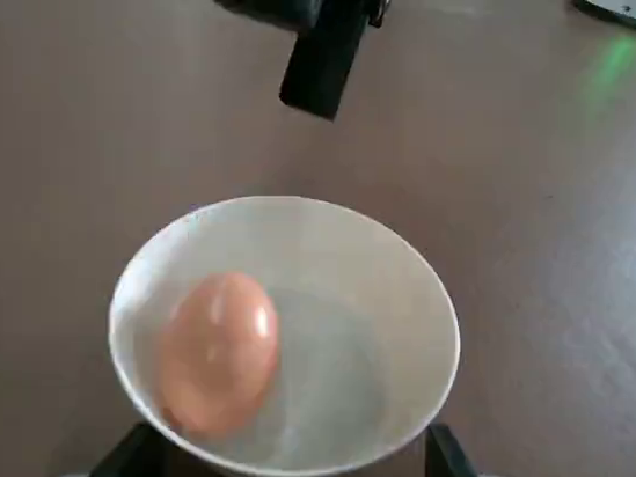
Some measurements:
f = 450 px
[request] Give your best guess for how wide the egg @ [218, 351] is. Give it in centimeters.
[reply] 4.2 centimeters or so.
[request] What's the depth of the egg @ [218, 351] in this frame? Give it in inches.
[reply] Somewhere near 5.8 inches.
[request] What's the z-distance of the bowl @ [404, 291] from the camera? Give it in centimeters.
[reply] I'd say 18.4 centimeters.
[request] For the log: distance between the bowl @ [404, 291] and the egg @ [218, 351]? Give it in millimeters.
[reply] They're about 79 millimeters apart.
